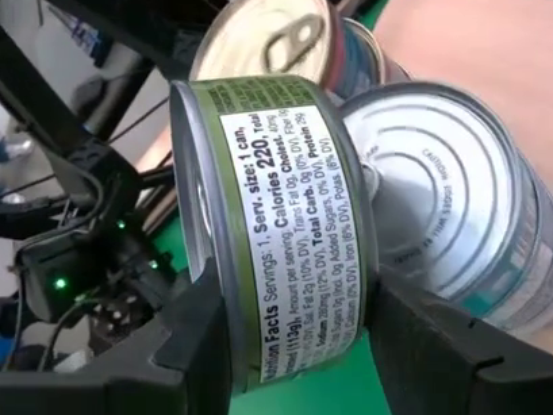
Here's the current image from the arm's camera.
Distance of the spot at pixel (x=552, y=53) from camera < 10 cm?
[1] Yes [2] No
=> [2] No
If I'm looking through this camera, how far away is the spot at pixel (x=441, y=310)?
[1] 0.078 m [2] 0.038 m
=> [1] 0.078 m
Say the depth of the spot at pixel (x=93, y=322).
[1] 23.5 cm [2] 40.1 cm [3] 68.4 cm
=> [2] 40.1 cm
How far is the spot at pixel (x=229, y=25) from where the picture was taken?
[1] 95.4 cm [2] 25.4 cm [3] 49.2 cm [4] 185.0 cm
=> [2] 25.4 cm
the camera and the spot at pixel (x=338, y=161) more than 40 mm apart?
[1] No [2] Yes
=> [2] Yes
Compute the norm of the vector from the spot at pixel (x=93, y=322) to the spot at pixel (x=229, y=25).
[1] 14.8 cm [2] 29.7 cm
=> [2] 29.7 cm
